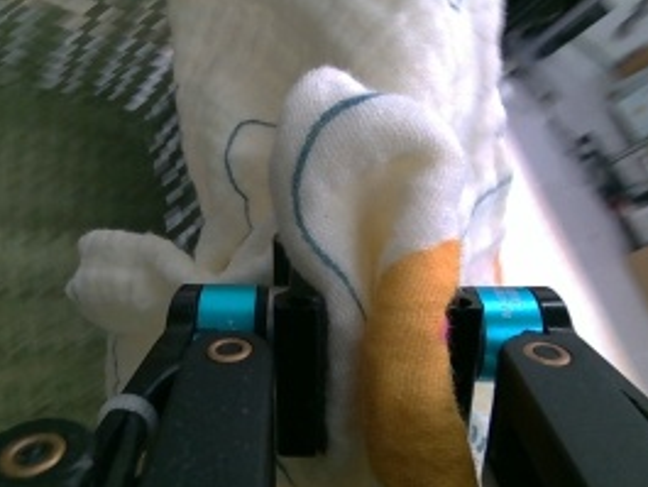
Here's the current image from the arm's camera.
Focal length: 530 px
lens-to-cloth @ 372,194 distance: 8.4 centimeters
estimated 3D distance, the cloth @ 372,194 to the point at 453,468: 4.1 centimeters
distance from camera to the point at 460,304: 8.5 centimeters
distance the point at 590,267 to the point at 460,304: 277.4 centimeters
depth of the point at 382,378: 7.7 centimeters
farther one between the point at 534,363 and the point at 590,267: The point at 590,267
